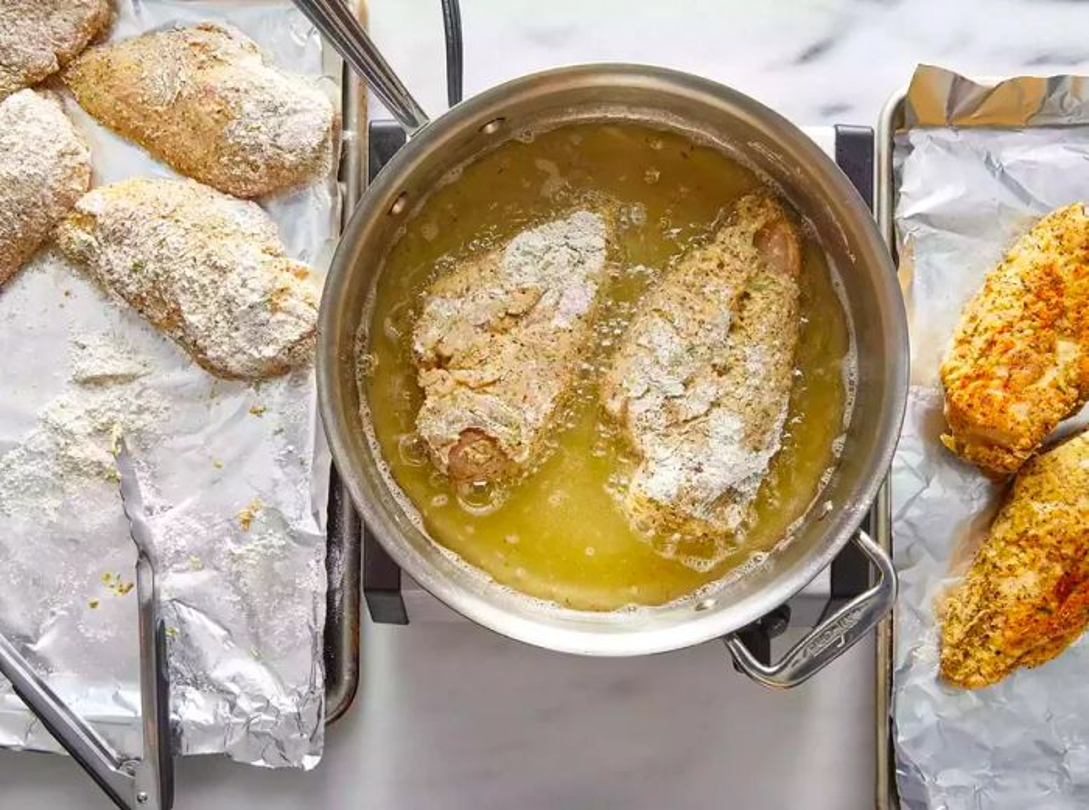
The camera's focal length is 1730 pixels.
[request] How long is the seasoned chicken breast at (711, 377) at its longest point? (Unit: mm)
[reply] 177 mm
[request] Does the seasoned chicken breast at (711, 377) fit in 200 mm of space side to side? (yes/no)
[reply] yes
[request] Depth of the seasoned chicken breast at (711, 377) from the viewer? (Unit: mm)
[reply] 882 mm
